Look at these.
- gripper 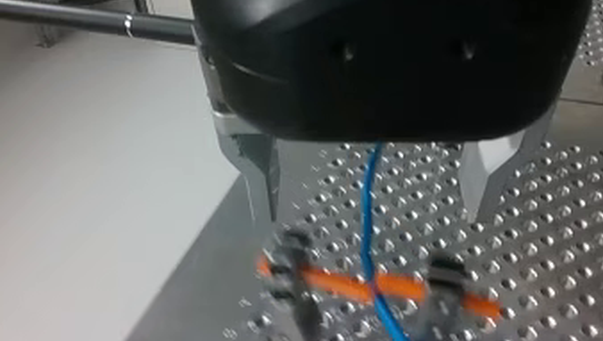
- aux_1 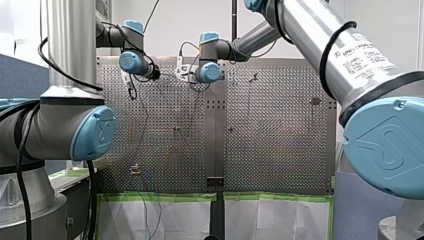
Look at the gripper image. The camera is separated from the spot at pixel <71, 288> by 4.1 feet.
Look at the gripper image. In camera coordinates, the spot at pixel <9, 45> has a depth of 7.1 feet.
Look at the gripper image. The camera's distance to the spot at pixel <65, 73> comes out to 6.5 feet.
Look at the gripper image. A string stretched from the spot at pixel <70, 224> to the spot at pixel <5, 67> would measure 3.1 feet.
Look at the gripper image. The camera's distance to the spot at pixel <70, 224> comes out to 4.6 feet.
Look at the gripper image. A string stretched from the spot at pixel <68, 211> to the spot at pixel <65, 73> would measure 2.4 feet.
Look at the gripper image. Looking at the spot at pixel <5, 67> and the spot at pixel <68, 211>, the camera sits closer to the spot at pixel <68, 211>.
